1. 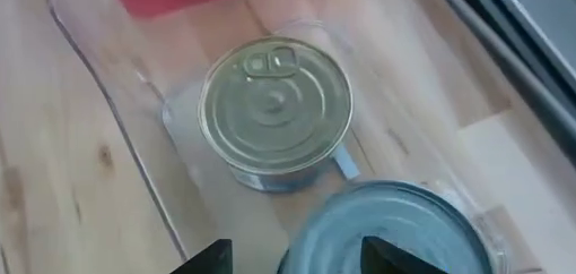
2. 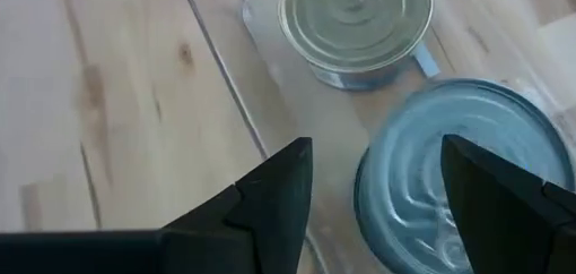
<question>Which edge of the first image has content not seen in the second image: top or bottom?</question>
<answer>top</answer>
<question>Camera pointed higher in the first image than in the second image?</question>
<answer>yes</answer>
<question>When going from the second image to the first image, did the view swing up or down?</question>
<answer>up</answer>
